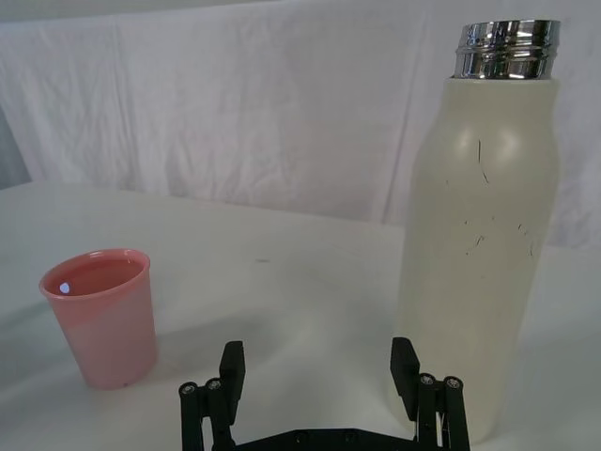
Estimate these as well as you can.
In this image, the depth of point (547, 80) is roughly 151mm.
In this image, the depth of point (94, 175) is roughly 812mm.
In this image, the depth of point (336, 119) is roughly 574mm.
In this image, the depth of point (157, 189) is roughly 764mm.
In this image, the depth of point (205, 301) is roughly 366mm.
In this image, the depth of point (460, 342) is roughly 190mm.
